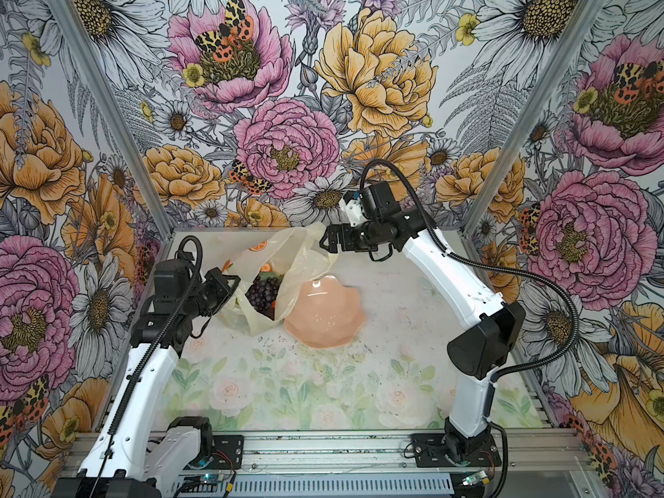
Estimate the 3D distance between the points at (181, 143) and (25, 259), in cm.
54.9
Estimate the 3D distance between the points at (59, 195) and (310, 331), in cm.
72.1
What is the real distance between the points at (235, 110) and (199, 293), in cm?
59.1
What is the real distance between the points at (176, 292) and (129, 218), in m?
0.610
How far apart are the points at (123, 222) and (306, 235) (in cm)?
58.4
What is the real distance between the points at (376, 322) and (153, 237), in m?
0.870
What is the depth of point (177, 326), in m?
0.530
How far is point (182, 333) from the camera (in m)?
0.537
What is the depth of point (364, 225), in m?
0.705
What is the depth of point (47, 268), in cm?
69.3
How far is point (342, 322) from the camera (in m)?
0.978
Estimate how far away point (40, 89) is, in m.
0.680
